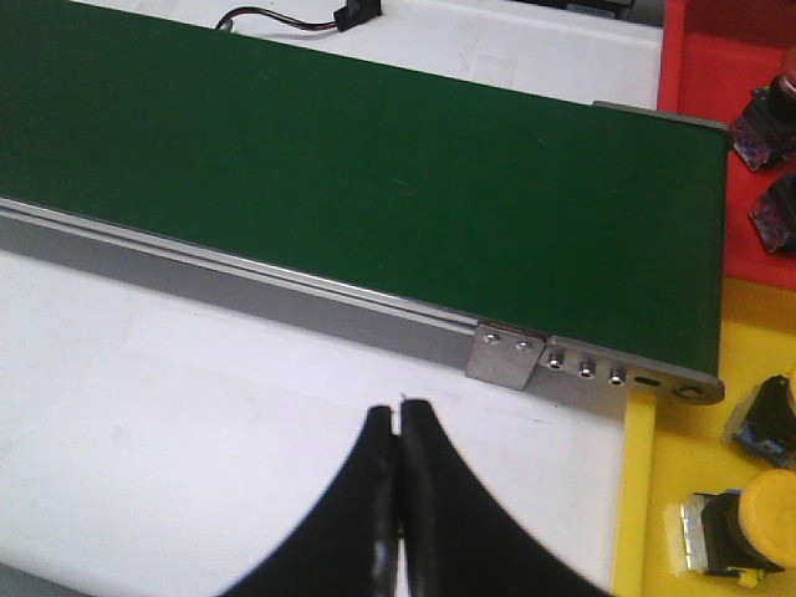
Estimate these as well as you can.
The yellow tray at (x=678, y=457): lateral and vertical shift needed to align the TCP?
[A] left: 0.147 m, then up: 0.130 m [B] left: 0.147 m, then down: 0.130 m [C] right: 0.147 m, then up: 0.130 m [D] right: 0.147 m, then down: 0.130 m
[D] right: 0.147 m, then down: 0.130 m
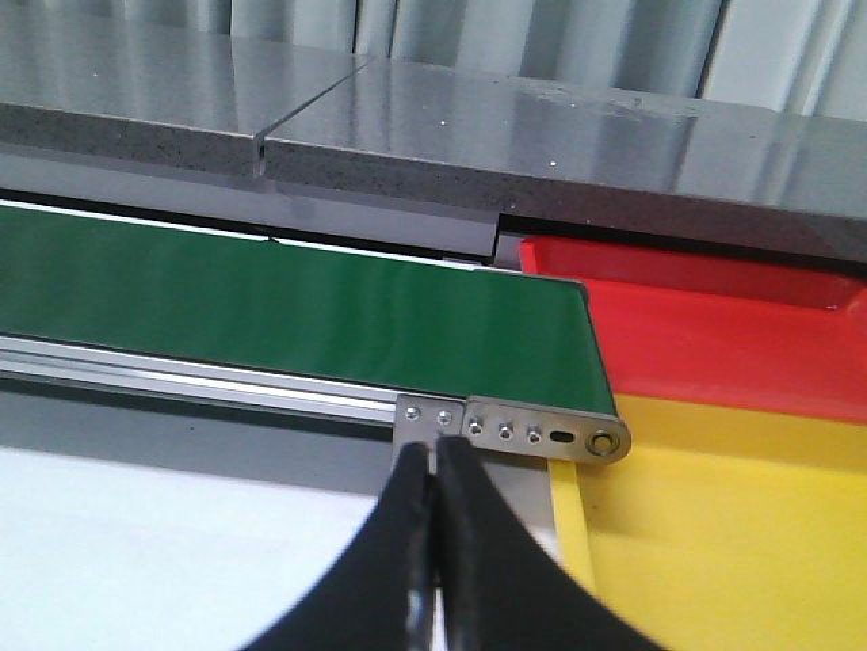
The yellow tray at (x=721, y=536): lateral and vertical shift needed to align the TCP?
[A] left: 0.149 m, then up: 0.164 m [B] right: 0.149 m, then up: 0.164 m [C] left: 0.149 m, then down: 0.164 m [D] right: 0.149 m, then down: 0.164 m
[D] right: 0.149 m, then down: 0.164 m
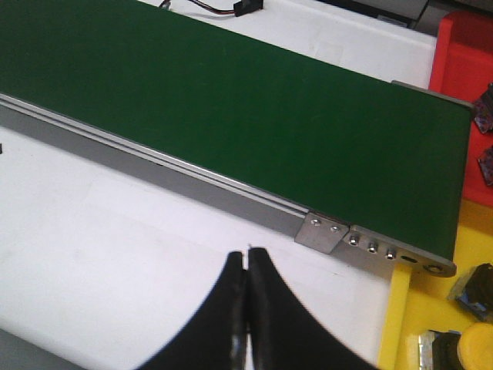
The yellow button: lateral and vertical shift needed to align the TCP?
[A] right: 0.144 m, then up: 0.118 m [B] left: 0.144 m, then up: 0.118 m [C] left: 0.144 m, then down: 0.118 m [D] right: 0.144 m, then down: 0.118 m
[D] right: 0.144 m, then down: 0.118 m
